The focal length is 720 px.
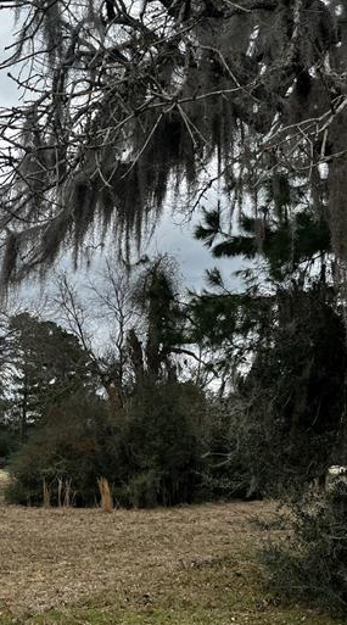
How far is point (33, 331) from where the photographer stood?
20809 millimetres

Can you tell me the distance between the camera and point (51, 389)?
22.4 meters

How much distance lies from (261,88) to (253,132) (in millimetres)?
259

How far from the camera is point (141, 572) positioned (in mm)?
7424

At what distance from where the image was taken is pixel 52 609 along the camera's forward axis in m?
5.81

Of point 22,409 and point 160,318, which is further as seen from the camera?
point 22,409

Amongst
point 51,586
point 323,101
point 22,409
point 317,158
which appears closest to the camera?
point 317,158

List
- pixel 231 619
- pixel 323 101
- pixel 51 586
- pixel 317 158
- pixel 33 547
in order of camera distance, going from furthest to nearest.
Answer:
pixel 33 547
pixel 51 586
pixel 231 619
pixel 323 101
pixel 317 158

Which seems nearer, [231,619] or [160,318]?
[231,619]

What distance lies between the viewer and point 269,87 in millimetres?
4052

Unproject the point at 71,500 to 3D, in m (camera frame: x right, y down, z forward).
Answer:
(-2.31, 4.23, 16.15)

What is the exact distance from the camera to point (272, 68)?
12.7 feet

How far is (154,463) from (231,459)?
9.22 metres

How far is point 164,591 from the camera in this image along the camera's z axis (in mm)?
6484

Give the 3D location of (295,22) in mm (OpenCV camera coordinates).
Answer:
(645, -1536, 3909)

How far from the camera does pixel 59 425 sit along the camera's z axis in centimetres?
1690

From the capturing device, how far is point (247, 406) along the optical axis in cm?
577

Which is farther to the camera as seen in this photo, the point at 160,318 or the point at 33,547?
the point at 33,547

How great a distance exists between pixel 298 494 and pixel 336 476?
336 millimetres

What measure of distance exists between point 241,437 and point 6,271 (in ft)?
9.06

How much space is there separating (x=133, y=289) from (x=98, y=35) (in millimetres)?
4265

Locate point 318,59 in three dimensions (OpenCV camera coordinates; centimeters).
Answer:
(80, -139, 405)

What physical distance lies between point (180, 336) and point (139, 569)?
2614 millimetres
